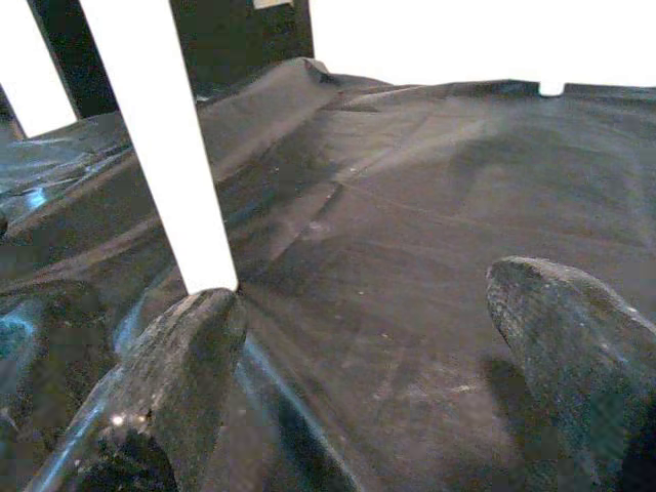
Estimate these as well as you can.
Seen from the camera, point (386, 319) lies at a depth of 7 in.
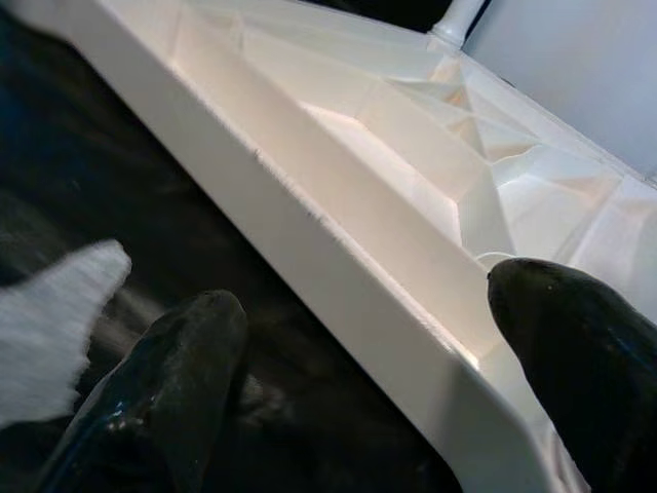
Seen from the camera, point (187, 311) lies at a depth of 3 in.
